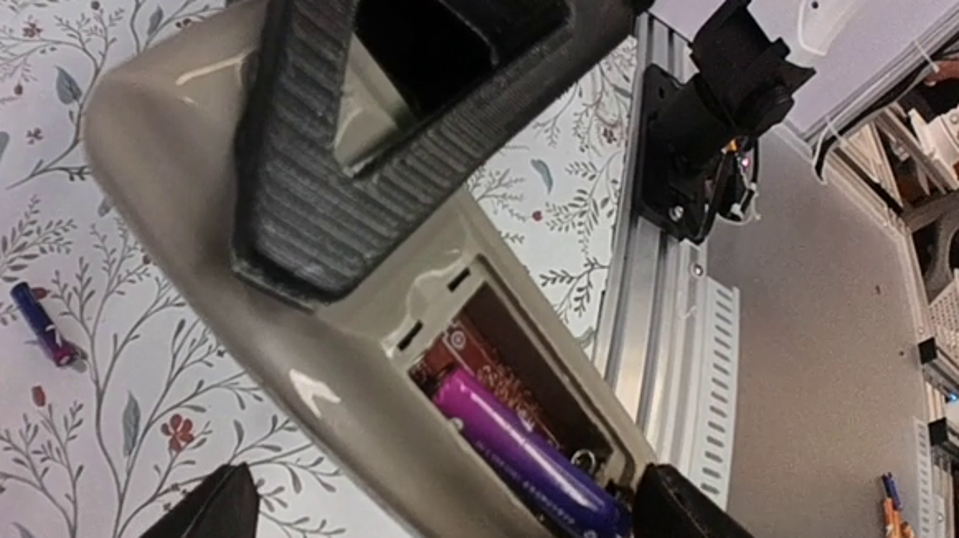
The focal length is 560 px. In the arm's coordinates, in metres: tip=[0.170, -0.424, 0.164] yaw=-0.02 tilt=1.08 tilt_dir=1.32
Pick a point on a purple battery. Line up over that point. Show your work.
Purple battery: pixel (517, 451)
Where the gripper would land: (446, 502)
Error right in the image ≈ 0.005 m
Error up in the image ≈ 0.007 m
Image right, in the arm's axes = (cos(yaw), sin(yaw)) = (cos(-0.02), sin(-0.02)) = (1.000, -0.020)
Image up, in the arm's axes = (-sin(yaw), cos(yaw)) = (0.020, 1.000)
Move = error right · image right + error up · image up = 0.005 · (1.000, -0.020) + 0.007 · (0.020, 1.000) = (0.005, 0.007) m
Target = tip + move = (0.170, -0.424) + (0.005, 0.007) = (0.175, -0.417) m
Length of the move = √(0.005² + 0.007²) = 0.009 m
Lined up before the move (within 0.02 m)? 0.009 < 0.02, so yes
